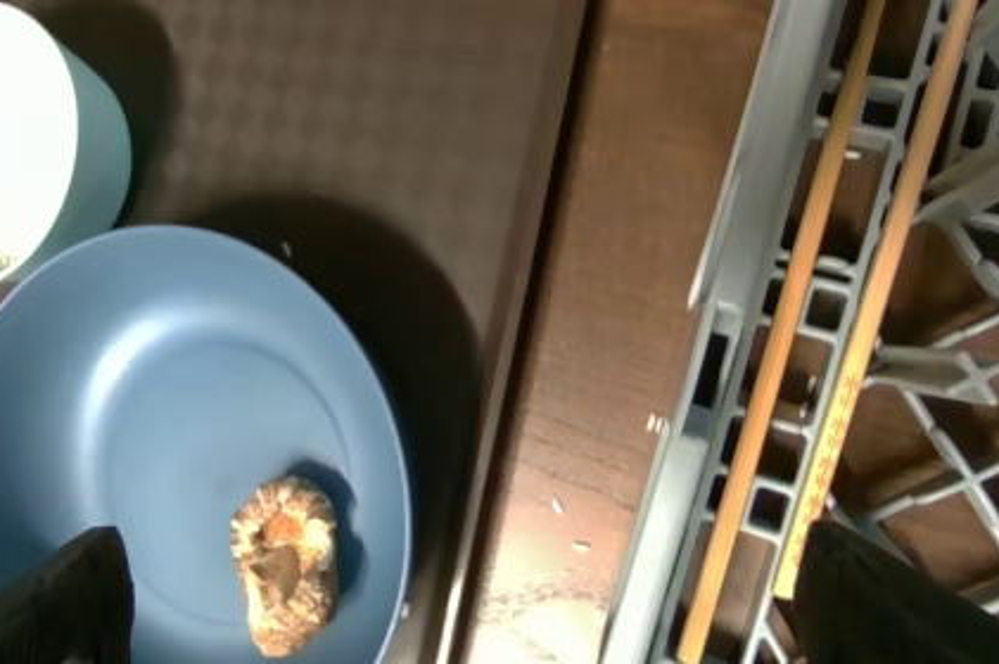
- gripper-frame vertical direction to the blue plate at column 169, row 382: down
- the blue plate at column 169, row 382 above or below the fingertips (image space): above
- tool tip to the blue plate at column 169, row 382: 261 mm
